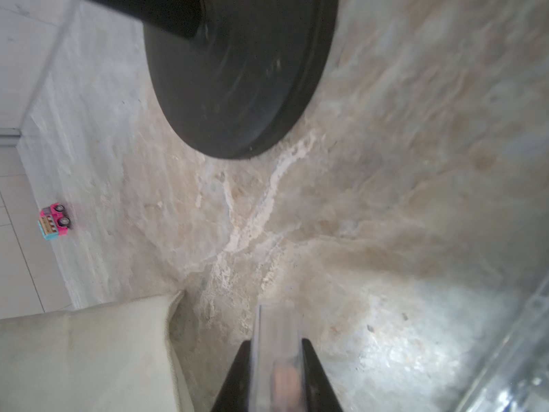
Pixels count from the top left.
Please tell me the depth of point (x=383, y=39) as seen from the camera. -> 8.8 centimetres
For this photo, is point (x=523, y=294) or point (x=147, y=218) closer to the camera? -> point (x=523, y=294)
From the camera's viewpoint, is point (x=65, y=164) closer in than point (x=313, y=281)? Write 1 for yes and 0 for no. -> 0
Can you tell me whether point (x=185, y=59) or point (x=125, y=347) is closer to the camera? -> point (x=185, y=59)
